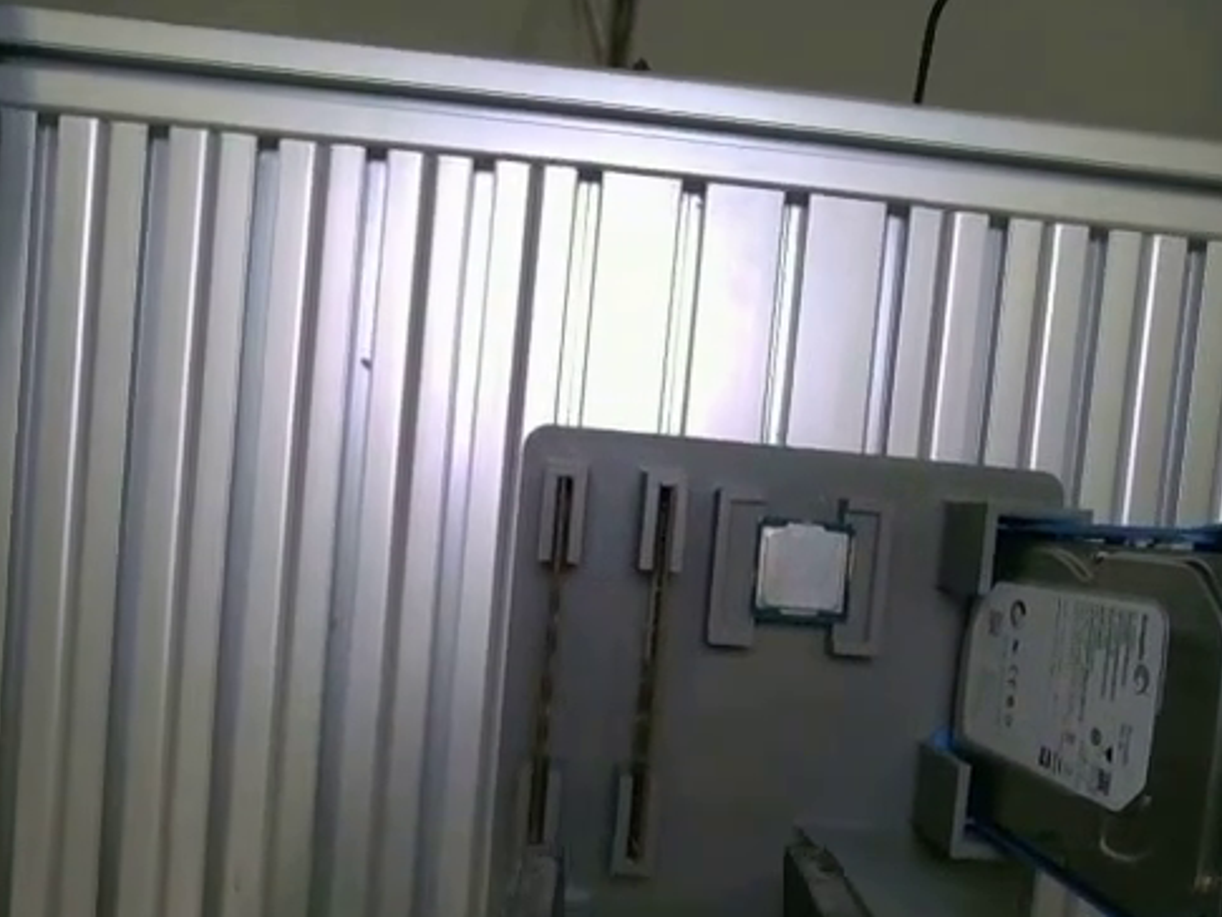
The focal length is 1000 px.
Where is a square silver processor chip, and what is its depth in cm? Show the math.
Location: (799, 585)
Edge pixels: (799, 617), (807, 522)
Apparent span = sqrt((807 - 799)^2 + (617 - 522)^2) = 95 px
Physical span: about 3.5 cm
Depth = focal length * physical span / apparent span = 1000 * 3.5 / 95 = 36.8 cm
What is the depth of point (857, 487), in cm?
37.3
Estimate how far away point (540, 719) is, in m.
0.369
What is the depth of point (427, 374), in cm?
37.2
